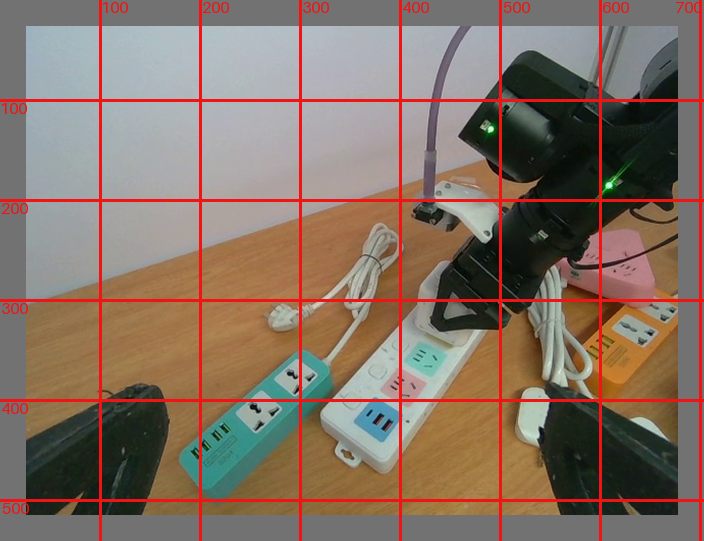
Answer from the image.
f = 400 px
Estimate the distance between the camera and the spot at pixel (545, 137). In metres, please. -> 0.254m
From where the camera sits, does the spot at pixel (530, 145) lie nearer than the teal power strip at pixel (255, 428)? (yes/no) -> yes
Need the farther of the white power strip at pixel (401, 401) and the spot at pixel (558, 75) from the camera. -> the white power strip at pixel (401, 401)
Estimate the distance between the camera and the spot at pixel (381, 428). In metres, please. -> 0.359m
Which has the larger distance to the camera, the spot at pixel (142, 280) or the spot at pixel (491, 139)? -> the spot at pixel (142, 280)
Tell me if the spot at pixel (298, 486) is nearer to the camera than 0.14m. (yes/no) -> no
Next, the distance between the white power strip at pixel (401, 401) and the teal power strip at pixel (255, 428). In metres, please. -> 0.139m
